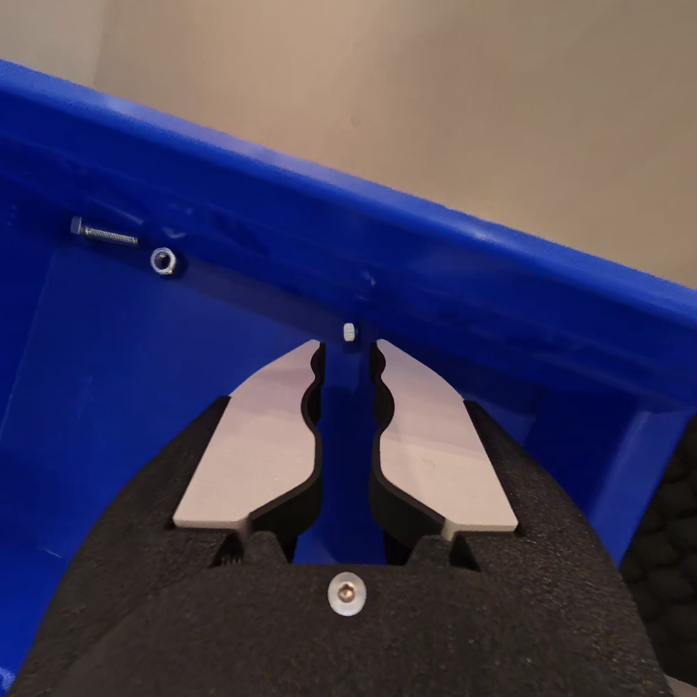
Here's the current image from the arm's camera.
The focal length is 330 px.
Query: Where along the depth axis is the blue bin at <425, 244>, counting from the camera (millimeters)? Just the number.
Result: 65
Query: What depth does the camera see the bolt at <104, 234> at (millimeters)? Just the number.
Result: 166
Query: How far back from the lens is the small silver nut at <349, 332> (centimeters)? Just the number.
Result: 14.5
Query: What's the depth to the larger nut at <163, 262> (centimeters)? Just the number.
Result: 17.3
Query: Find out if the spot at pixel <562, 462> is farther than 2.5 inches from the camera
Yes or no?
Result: yes
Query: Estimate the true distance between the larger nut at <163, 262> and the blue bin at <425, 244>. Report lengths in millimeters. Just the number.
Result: 156
